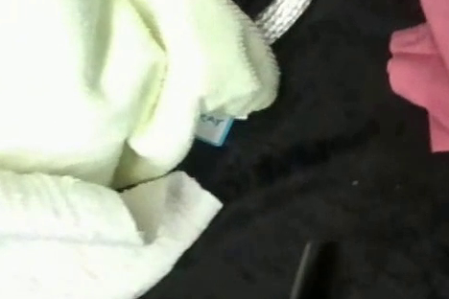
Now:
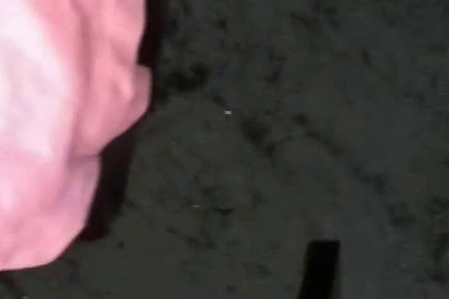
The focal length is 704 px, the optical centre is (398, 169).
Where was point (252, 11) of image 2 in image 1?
[378, 86]
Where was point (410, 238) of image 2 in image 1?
out of view
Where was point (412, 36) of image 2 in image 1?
out of view
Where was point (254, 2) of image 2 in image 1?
[380, 78]
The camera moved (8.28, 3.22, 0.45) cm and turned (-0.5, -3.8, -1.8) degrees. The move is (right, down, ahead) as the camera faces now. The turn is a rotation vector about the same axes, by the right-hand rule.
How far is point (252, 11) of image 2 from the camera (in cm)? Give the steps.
In image 1: (378, 86)
Lens distortion: small
Without the rotation = (378, 86) rotated by (0.5, 3.8, 1.8) degrees = (427, 80)
Parallax in x = 427 − 252 = 175 px
Pixels from centre = 427 − 398 = 29 px
Depth = (focal length × move right − pixels from centre × move ahead) ÷ parallax = (704 × 8.28 − 29 × 0.45) ÷ 175 = (5829.12 − 13.05) ÷ 175 = 5816.07 ÷ 175 = 33.2 cm
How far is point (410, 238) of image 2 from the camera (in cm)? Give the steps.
In image 1: out of view, so can't triangulate
Estimated depth ≈ 34.8 cm
